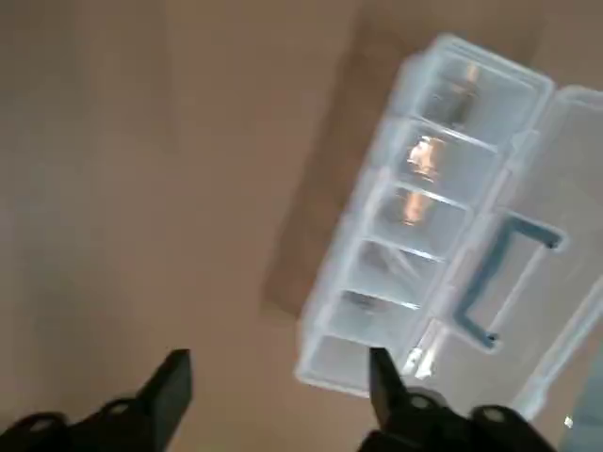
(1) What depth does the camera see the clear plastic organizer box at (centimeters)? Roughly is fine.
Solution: The photo places the clear plastic organizer box at a depth of 35 cm.
